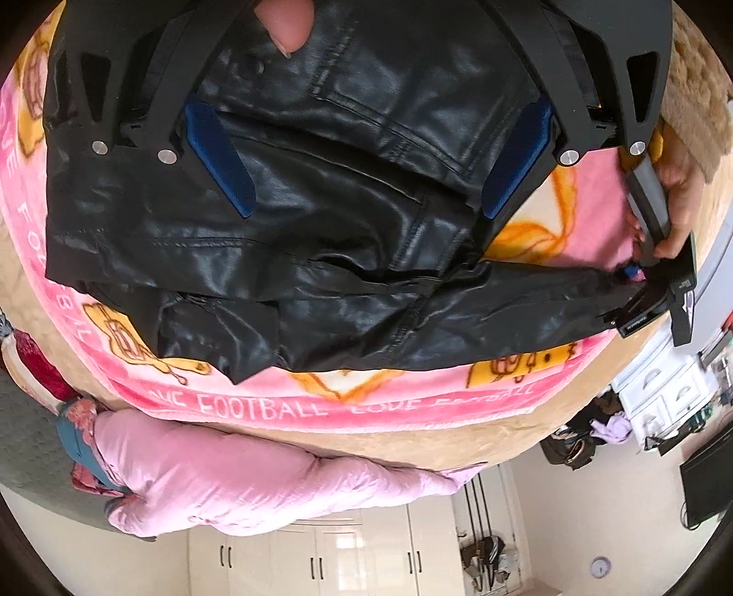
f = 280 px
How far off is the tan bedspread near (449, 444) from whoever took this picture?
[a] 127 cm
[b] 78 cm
[b]

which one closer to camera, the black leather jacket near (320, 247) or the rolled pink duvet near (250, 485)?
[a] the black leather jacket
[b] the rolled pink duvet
[a]

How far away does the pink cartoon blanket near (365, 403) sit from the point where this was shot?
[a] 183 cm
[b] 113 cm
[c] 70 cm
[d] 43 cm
[d]

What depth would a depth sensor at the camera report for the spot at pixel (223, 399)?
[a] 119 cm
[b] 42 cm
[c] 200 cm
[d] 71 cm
[b]

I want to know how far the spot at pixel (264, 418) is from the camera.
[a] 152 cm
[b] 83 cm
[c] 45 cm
[c]

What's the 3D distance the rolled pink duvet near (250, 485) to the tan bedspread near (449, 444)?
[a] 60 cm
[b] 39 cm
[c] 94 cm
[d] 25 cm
[a]

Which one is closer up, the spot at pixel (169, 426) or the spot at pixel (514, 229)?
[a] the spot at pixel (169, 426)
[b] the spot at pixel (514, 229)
[b]

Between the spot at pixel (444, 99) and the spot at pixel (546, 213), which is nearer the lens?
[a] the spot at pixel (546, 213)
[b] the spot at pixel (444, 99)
[b]

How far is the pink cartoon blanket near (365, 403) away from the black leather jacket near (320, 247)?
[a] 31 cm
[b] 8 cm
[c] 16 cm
[a]

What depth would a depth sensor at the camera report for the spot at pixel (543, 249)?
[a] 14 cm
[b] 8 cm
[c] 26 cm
[c]

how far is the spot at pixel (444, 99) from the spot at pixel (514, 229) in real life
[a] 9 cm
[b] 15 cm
[b]

